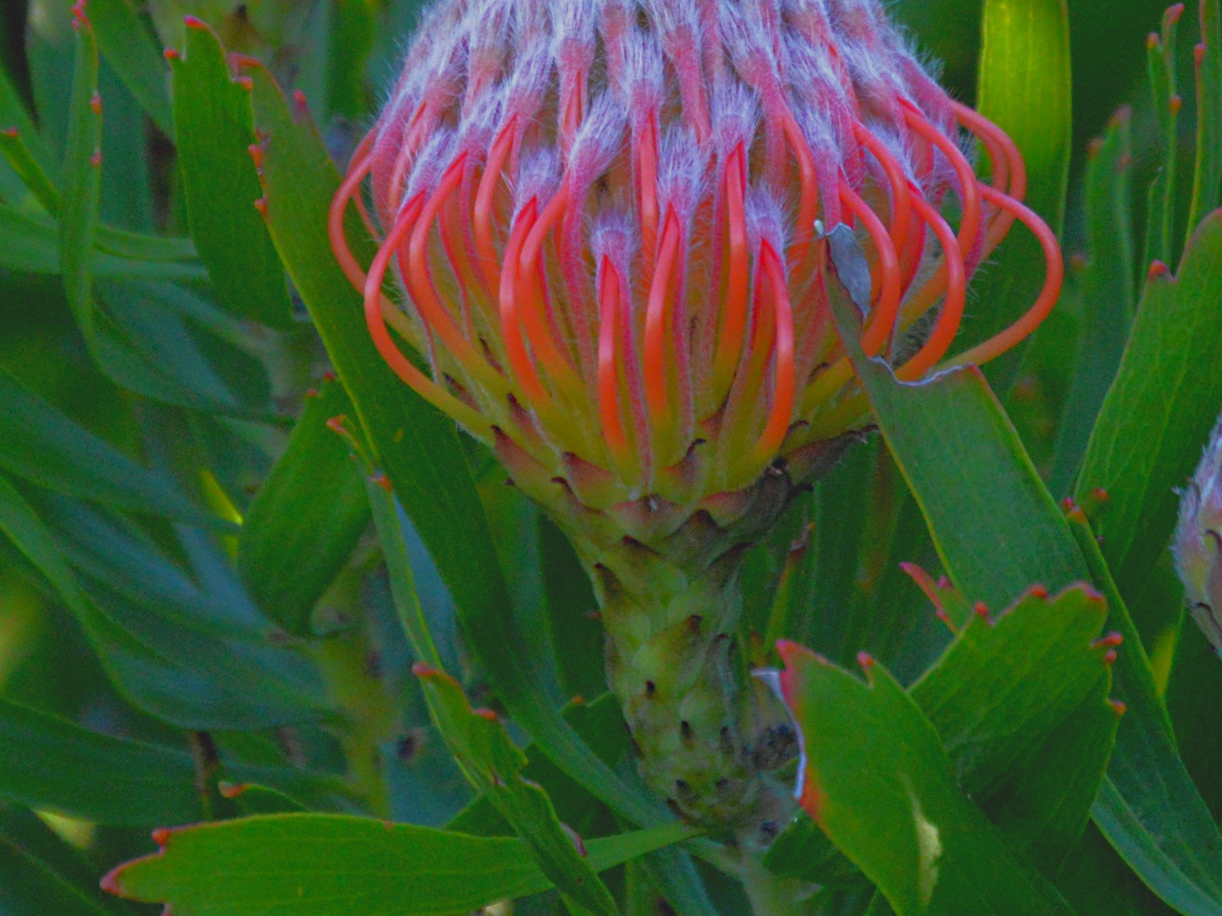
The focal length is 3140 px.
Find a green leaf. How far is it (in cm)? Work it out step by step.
Location: (422, 452)
Edges: (256, 87), (687, 903)
Size in pixels = sqrt((687 - 256)**2 + (903 - 87)**2) = 923 px
True size ~ 9.3 cm
Distance = focal length * true size / size in pixels = 3140 * 9.3 / 923 = 31.6 cm
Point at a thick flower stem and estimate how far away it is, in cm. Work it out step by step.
Location: (694, 689)
Edges: (632, 538), (760, 853)
Size in pixels = sqrt((760 - 632)**2 + (853 - 538)**2) = 340 px
True size ~ 3.6 cm
Distance = focal length * true size / size in pixels = 3140 * 3.6 / 340 = 33.2 cm
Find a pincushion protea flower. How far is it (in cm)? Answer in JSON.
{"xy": [672, 264], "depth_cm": 29.6}
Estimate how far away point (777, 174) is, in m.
0.302
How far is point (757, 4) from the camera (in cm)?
30.6
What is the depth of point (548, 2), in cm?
30.7
